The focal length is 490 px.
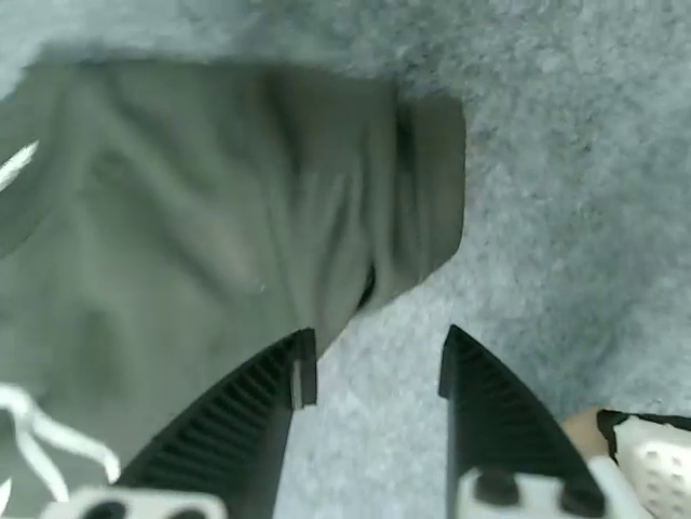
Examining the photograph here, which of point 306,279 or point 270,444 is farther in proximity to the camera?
point 306,279

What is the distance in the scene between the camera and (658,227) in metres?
0.178

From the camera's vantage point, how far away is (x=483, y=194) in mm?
177

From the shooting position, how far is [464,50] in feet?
0.526

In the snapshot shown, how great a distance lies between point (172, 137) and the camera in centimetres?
16.4

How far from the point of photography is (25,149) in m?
0.169

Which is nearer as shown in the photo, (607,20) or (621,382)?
(607,20)

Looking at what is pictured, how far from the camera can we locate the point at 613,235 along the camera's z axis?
18.0 centimetres

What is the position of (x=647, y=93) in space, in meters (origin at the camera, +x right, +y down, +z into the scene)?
(0.101, -0.055, 0.162)

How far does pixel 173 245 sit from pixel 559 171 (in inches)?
5.43

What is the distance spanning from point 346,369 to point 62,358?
10.7 centimetres

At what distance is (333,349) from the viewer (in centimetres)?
20.3

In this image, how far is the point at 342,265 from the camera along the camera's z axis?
172 mm

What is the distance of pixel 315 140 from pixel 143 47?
6.5 cm

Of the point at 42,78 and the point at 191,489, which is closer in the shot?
the point at 191,489

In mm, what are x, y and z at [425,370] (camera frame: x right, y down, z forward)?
(35, 46, 205)

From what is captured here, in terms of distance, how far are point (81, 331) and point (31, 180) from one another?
0.055 metres
